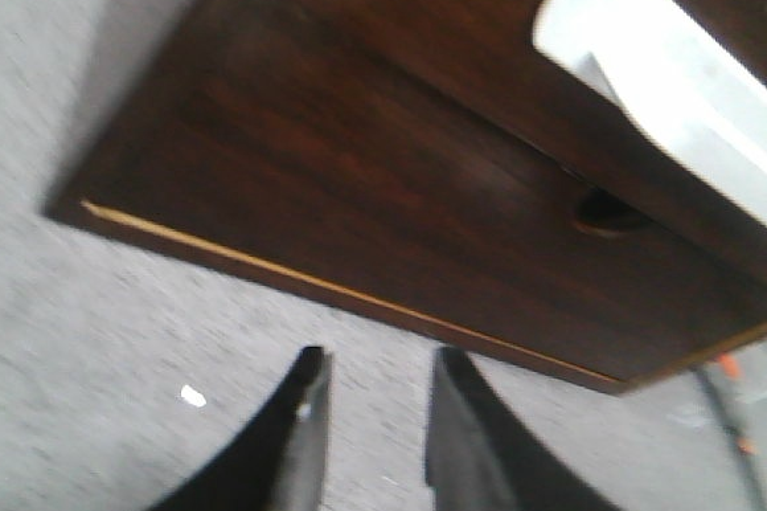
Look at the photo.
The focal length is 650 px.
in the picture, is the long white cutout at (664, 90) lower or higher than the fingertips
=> Higher.
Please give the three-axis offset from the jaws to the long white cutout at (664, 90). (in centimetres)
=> 7.4 cm to the right, 4.0 cm up, 7.2 cm forward.
